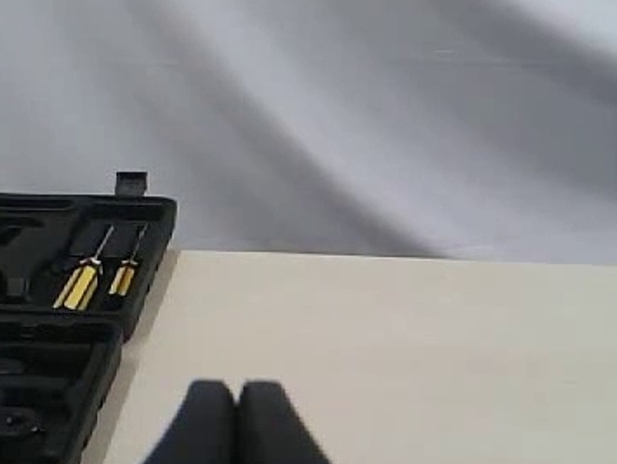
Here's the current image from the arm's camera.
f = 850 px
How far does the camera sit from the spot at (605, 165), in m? 1.046 m.
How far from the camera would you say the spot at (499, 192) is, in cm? 106.0 cm.
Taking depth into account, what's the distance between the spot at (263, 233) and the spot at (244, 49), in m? 0.234 m.
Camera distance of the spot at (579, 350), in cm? 58.0 cm.
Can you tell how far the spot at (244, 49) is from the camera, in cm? 98.7 cm.
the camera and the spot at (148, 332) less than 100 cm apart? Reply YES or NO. YES.
